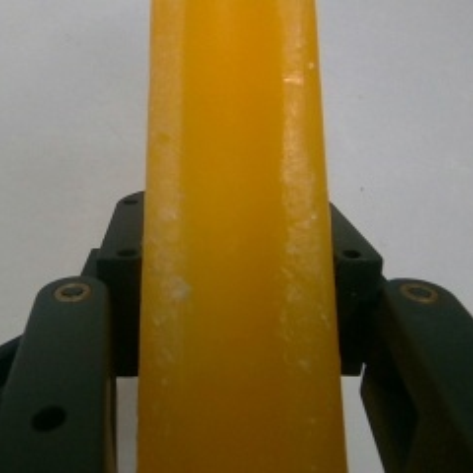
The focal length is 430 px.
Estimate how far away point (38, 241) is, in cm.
15.7
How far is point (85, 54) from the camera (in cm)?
17.7
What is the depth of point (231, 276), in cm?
7.3
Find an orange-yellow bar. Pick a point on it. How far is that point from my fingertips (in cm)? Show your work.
Where the fingertips would meet: pixel (212, 218), depth ≈ 10.8 cm
Orange-yellow bar: pixel (241, 395), depth ≈ 6.8 cm
Ahead = object depth − fingertip depth = 6.8 − 10.8 = -4.0 cm
Right of the fingertips ≈ 0.3 cm
Down from the fingertips ≈ 3.0 cm
Distance = √(ahead² + right² + down²) = √((-4.0)² + 0.3² + 3.0²) = 5.0 cm
